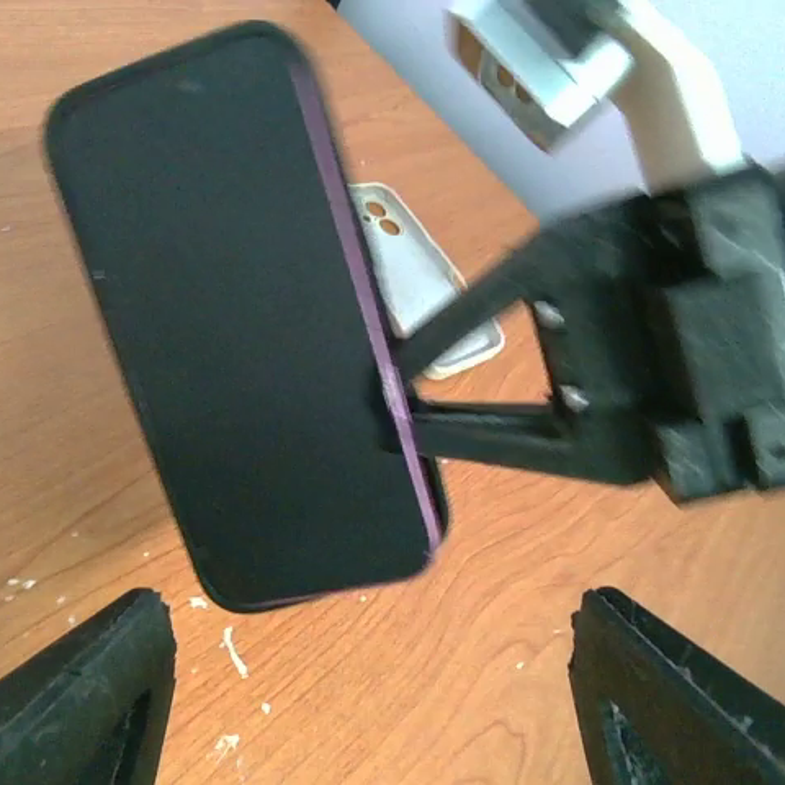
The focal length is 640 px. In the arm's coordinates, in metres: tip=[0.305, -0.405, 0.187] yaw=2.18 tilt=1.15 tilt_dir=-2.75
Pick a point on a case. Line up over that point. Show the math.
Case: at (239, 309)
Where the gripper would land: (156, 776)
Error right in the picture ≈ -0.023 m, after correcting for the viewing angle (in raw pixels, the point is right of the landing spot)
Error up in the picture ≈ 0.088 m
Picture right, in the arm's axes = (cos(yaw), sin(yaw)) = (cos(2.18), sin(2.18)) = (-0.572, 0.820)
Picture up, in the arm's axes = (-sin(yaw), cos(yaw)) = (-0.820, -0.572)
Move = error right · picture right + error up · picture up = -0.023 · (-0.572, 0.820) + 0.088 · (-0.820, -0.572) = (-0.059, -0.069) m
Target = tip + move = (0.305, -0.405) + (-0.059, -0.069) = (0.246, -0.474) m
Distance to move = √((-0.059)² + (-0.069)²) = 0.091 m
Lined up before the move (within 0.02 m)? 0.091 ≥ 0.02, so no
